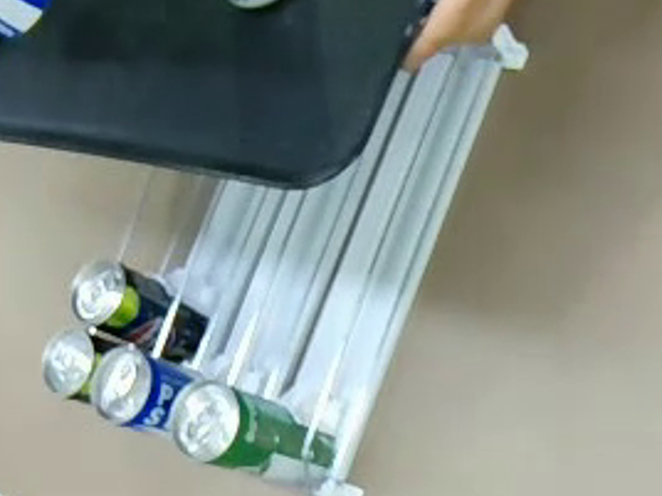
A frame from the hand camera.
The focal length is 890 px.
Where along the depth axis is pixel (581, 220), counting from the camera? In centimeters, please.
approx. 61.9 cm
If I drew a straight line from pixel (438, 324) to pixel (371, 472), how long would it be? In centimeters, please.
approx. 11.7 cm
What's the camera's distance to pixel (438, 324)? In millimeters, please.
approx. 643 mm
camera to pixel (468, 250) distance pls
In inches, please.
approx. 25.7 in
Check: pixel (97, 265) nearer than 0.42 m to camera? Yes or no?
no
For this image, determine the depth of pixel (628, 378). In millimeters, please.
approx. 565 mm
